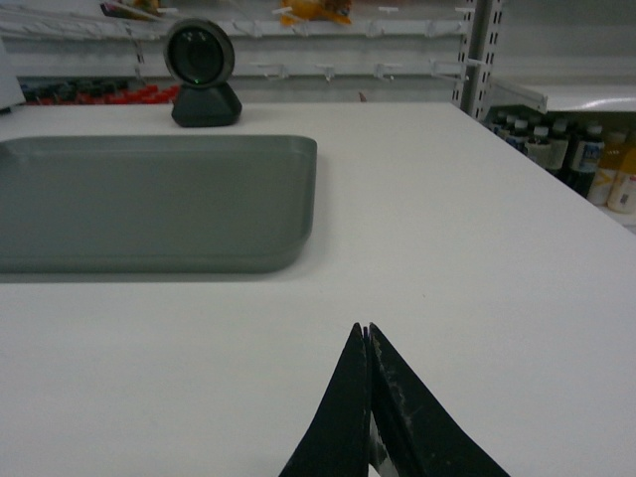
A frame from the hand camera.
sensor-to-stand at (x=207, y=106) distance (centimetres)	55.6
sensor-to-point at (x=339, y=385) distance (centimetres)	7.6
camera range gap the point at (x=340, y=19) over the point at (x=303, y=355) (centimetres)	83.6
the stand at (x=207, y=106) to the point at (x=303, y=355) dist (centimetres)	46.7
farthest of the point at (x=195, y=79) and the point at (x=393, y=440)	point at (x=195, y=79)
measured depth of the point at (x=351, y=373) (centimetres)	7.9
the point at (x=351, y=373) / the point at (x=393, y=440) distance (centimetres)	1.4
